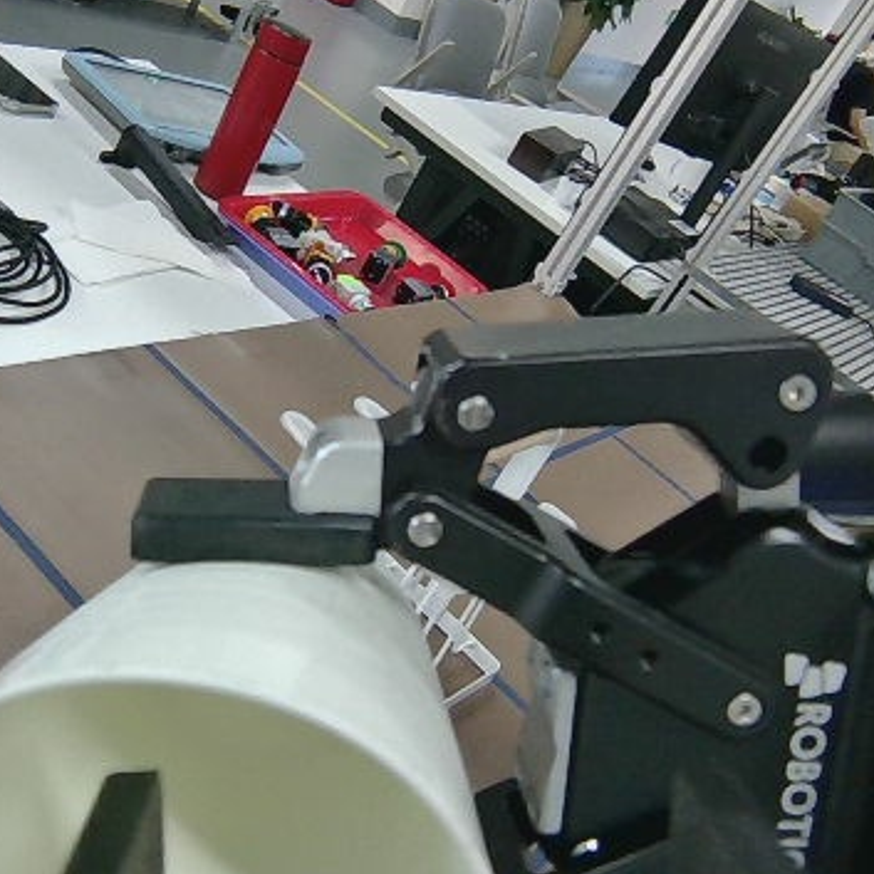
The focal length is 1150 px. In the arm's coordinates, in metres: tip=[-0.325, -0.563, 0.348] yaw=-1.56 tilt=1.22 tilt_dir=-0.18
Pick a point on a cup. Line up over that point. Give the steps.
Cup: at (276, 687)
Spot straight below the gripper: below the picture
Offset right in the picture ≈ -0.034 m
Offset up in the picture ≈ -0.013 m, ignoring height (the point only appears above the landing spot because of the viewpoint)
Picture right, in the arm's axes = (cos(yaw), sin(yaw)) = (cos(-1.56), sin(-1.56)) = (0.011, -1.000)
Picture up, in the arm's axes = (-sin(yaw), cos(yaw)) = (1.000, 0.011)
Move = offset right * picture right + offset up * picture up = -0.034 * (0.011, -1.000) + (-0.013) * (1.000, 0.011) = (-0.013, 0.034) m
New position = tip + move = (-0.325, -0.563) + (-0.013, 0.034) = (-0.338, -0.529) m
Length of the move = sqrt((-0.013)^2 + 0.034^2) = 0.036 m
Lined up before the move (within 0.02 m)? 0.036 >= 0.02, so no
